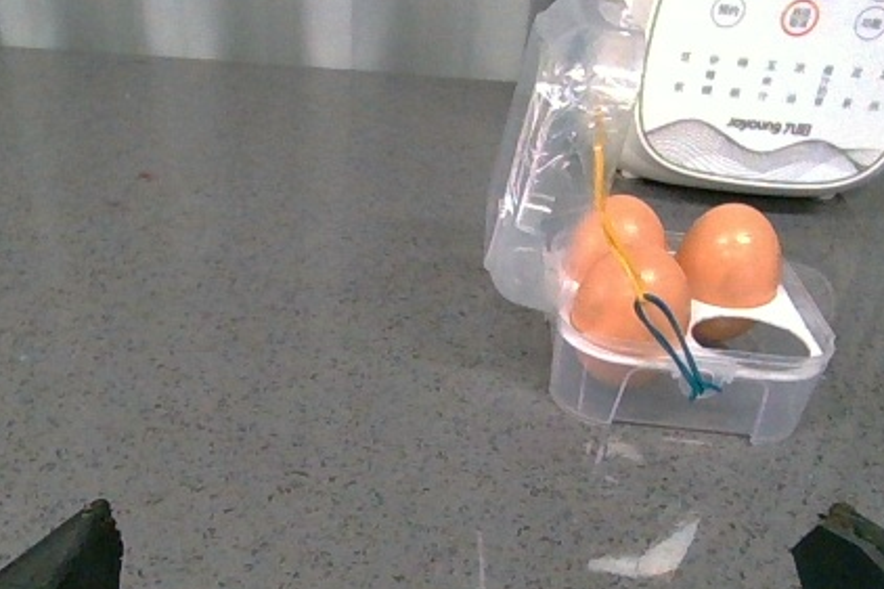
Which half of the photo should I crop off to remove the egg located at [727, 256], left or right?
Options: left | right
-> right
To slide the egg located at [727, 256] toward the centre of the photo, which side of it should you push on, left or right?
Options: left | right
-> right
